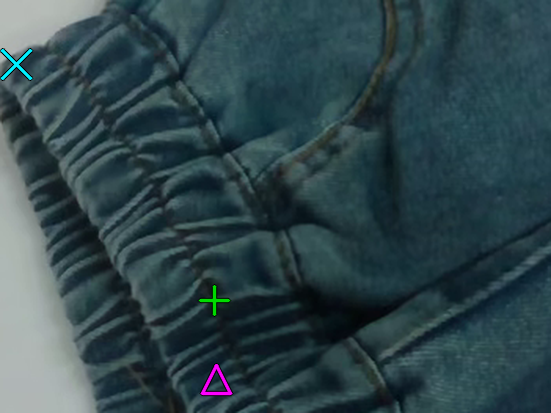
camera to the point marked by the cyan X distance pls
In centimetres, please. ~25.7cm
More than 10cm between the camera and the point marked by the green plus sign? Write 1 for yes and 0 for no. 1
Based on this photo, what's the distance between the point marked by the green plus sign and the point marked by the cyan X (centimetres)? ~8.4cm
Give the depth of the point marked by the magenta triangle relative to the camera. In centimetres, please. ~23.1cm
